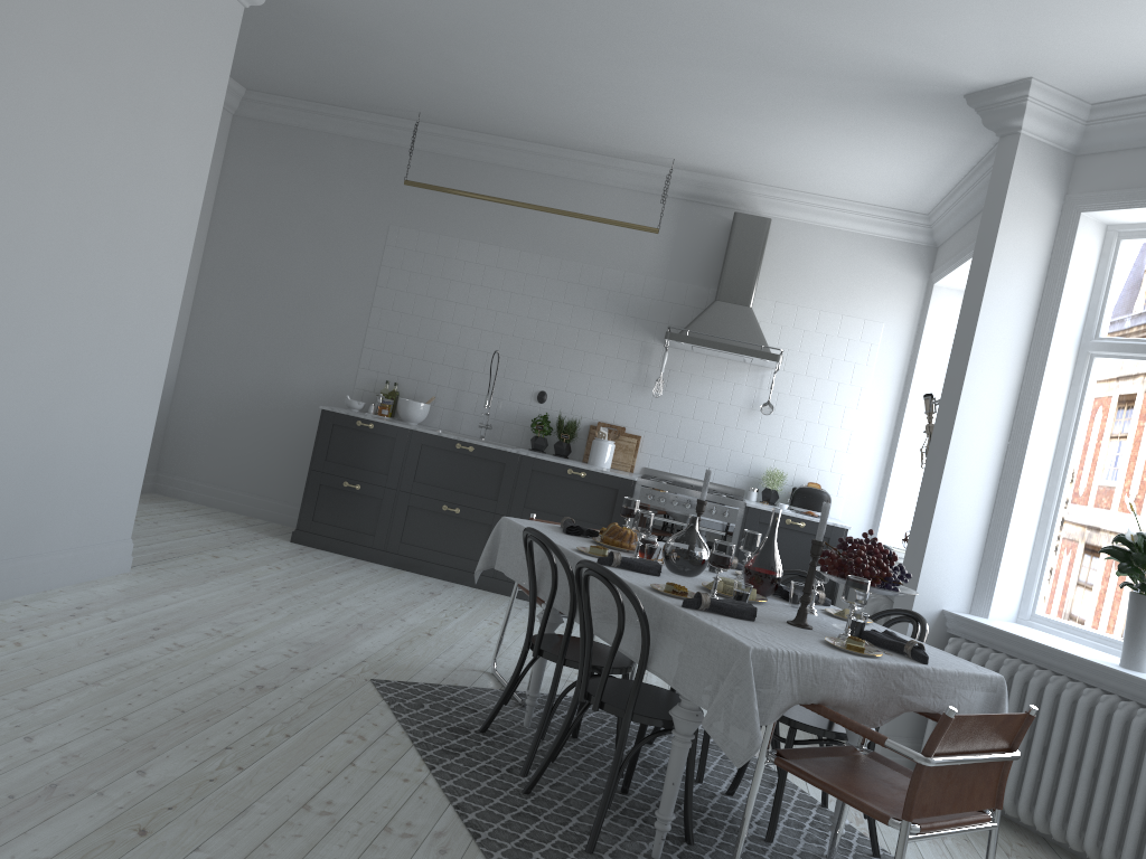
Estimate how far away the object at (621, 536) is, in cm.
441.8
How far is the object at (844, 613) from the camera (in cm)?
381.1
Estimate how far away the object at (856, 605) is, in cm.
329.2
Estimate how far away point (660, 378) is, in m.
7.443
